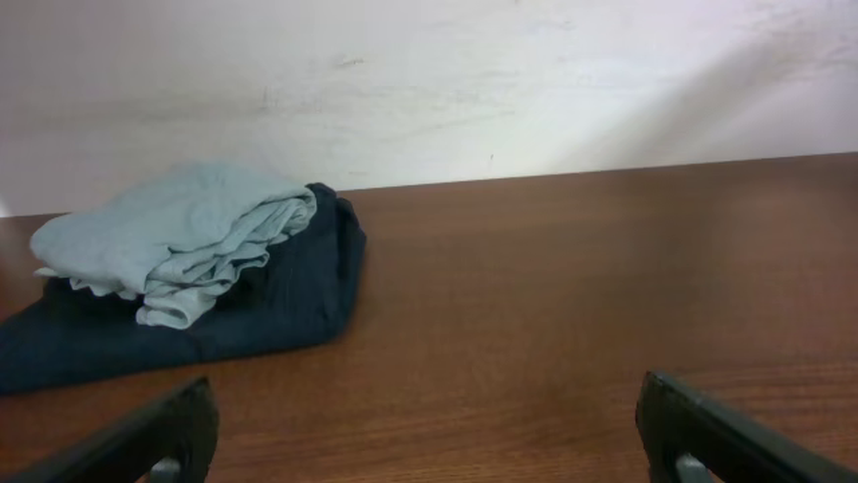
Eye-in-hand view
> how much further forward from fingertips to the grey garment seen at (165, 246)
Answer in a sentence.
The remaining forward travel before the fingers are even with the grey garment is 21.5cm.
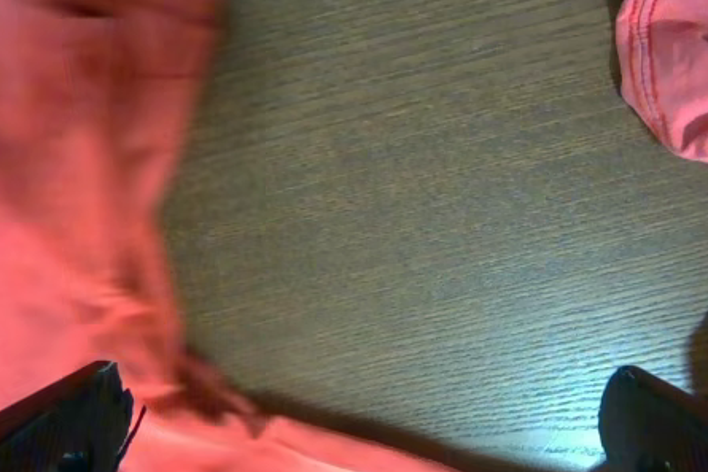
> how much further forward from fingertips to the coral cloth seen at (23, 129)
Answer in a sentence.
The remaining forward travel before the fingers are even with the coral cloth seen at (23, 129) is 13.5cm.
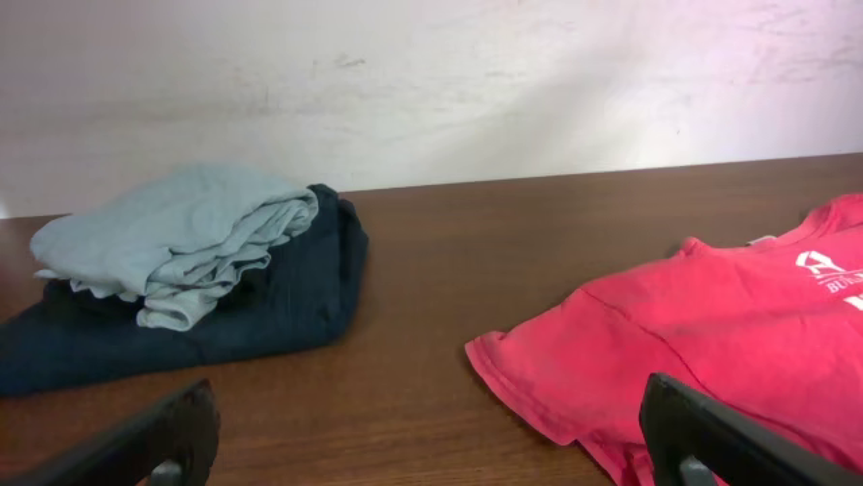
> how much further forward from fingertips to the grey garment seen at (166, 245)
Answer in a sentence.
The remaining forward travel before the fingers are even with the grey garment is 21.9cm.
